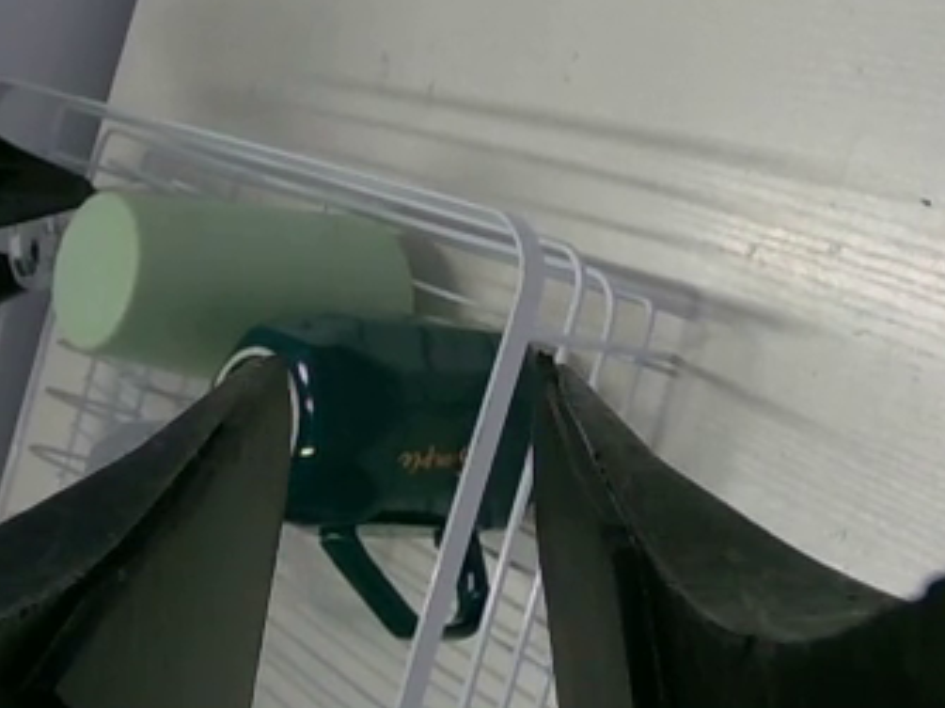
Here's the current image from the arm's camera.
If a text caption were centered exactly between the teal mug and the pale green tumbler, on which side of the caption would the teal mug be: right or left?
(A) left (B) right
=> B
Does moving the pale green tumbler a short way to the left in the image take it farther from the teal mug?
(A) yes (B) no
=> A
